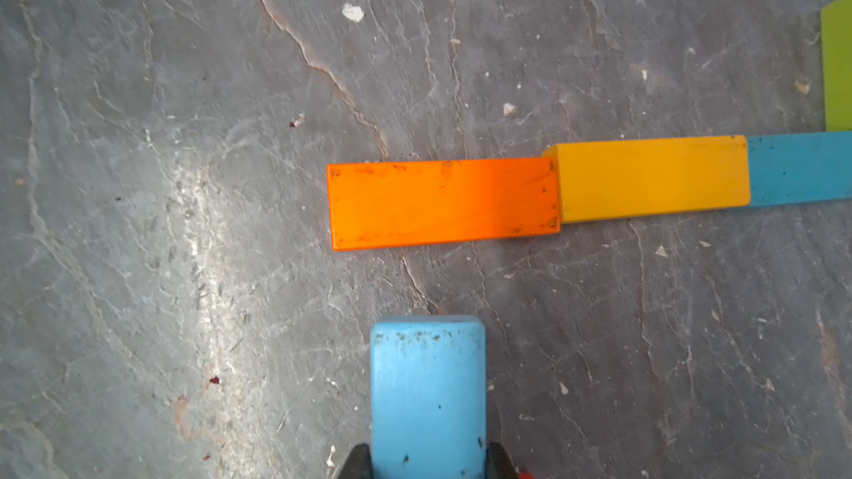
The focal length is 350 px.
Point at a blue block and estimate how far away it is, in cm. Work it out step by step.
Pixel: (429, 353)
Endpoints: (371, 456), (484, 455)
Size in the image = √((484 − 371)² + (456 − 455)²) = 113 px
Actual size ≈ 2.8 cm
Depth = focal length × actual size / size in the image = 350 × 2.8 / 113 = 8.7 cm
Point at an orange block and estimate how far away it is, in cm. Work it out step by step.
Pixel: (398, 204)
Endpoints: (329, 207), (558, 195)
Size in the image = √((558 − 329)² + (207 − 195)²) = 229 px
Actual size ≈ 8.9 cm
Depth = focal length × actual size / size in the image = 350 × 8.9 / 229 = 13.6 cm
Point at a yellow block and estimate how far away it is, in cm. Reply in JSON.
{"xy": [622, 178], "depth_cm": 14.5}
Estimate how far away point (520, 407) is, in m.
0.155
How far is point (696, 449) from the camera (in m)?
0.171
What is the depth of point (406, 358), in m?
0.086
